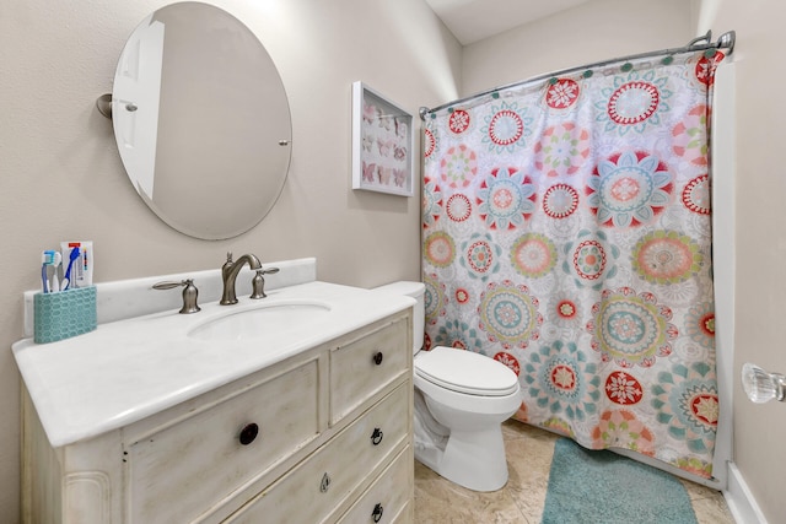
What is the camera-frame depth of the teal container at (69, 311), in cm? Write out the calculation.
Edges: (33, 314), (96, 314)
Actual size across the line of sight ≈ 13.3 cm
Size in pixels = 96 - 33 = 63 px
Focal length ≈ 320 px
Distance = focal length · actual size / size in pixels = 320 · 13.3 / 63 = 67.6 cm
